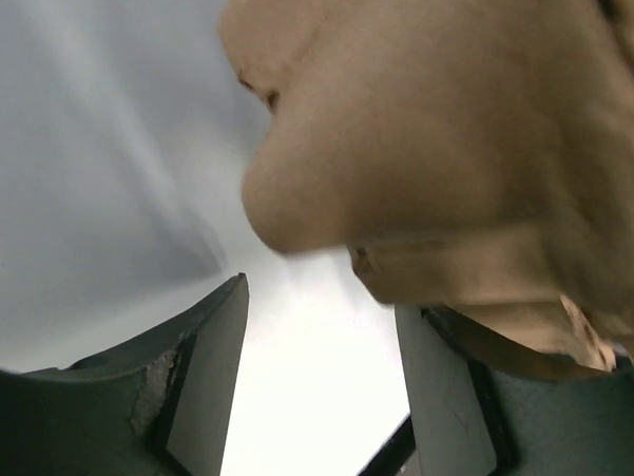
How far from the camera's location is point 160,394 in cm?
7.3

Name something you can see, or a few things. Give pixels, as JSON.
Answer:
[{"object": "carrier", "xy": [458, 138]}]

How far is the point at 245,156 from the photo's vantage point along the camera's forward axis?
145 millimetres

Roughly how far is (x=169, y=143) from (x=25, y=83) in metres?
0.04

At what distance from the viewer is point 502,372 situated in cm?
6.5

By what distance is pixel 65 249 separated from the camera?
0.378ft

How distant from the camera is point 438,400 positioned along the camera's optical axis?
0.09 meters

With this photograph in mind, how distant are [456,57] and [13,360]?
13.2cm

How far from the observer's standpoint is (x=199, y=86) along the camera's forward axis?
0.13 meters

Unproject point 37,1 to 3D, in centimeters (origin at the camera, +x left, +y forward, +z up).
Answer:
(6.6, 9.8, 5.6)

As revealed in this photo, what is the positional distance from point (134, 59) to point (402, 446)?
0.30 meters

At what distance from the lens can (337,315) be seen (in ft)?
0.67

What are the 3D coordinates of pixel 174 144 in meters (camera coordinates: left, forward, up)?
(0.044, 0.128, 0.029)

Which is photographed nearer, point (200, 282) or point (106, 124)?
point (106, 124)

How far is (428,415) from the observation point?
0.324 feet

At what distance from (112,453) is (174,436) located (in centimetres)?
2.0

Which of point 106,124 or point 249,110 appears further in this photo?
point 249,110

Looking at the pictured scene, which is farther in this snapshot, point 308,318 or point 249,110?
point 308,318
